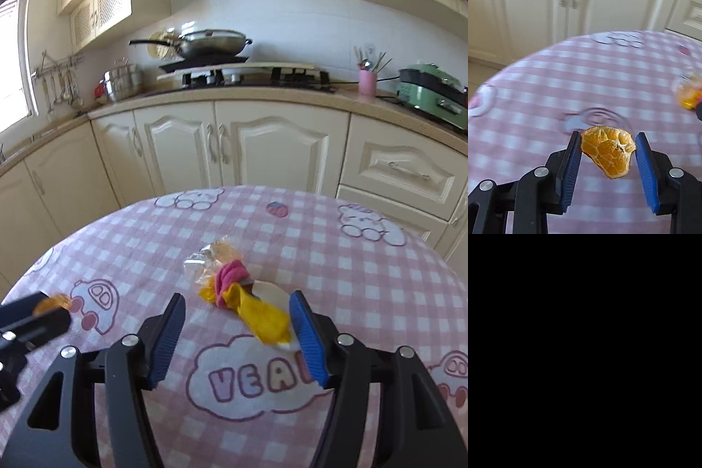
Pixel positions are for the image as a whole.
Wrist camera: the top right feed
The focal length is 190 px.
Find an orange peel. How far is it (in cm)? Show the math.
Position in the image: (609, 153)
Opposite edges: (600, 169), (612, 127)
Apparent size = √((612 - 600)² + (169 - 127)²) = 44 px
Actual size ≈ 2.8 cm
Depth = focal length × actual size / apparent size = 190 × 2.8 / 44 = 12.1 cm
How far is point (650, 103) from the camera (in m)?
0.197
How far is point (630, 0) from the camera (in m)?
0.643
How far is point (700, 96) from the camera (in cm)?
18.7
